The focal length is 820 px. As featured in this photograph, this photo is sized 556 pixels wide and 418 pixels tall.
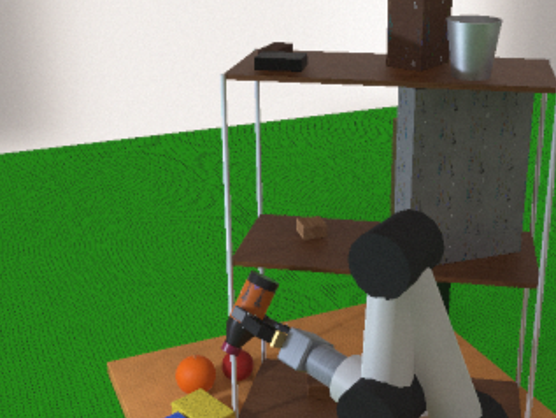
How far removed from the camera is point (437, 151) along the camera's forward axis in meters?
1.25

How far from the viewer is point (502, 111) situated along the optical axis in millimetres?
1256

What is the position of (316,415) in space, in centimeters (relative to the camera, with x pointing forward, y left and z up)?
(147.6, -7.0, -36.4)

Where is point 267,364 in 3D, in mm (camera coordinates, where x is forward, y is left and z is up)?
(1634, 19, -303)

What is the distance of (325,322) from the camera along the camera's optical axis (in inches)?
70.81

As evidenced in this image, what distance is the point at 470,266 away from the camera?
51.82 inches

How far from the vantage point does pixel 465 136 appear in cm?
125.2

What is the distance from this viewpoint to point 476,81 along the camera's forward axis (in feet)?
3.87

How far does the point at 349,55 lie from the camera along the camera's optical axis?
1368 mm

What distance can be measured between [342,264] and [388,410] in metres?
0.34

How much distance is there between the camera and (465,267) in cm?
131.1

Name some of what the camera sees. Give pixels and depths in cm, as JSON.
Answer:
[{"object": "bottle", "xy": [251, 304], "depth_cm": 127.5}]
